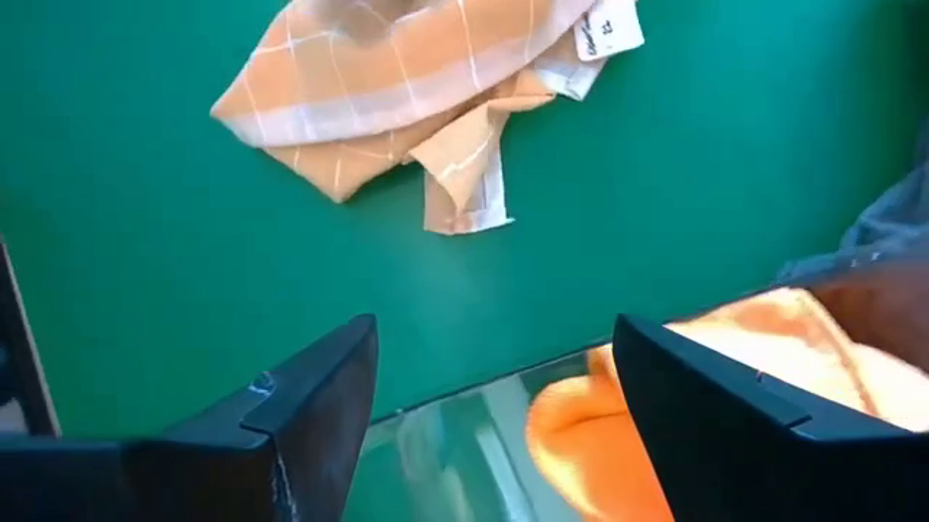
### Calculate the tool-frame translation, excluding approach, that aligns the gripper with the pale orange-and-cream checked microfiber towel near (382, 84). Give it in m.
Left by 0.056 meters, then up by 0.056 meters.

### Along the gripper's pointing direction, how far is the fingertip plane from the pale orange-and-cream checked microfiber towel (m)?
Approx. 0.185 meters.

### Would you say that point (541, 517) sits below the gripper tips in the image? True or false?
True.

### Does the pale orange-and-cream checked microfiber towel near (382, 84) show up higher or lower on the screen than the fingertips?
Higher.

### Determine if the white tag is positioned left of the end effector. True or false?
False.

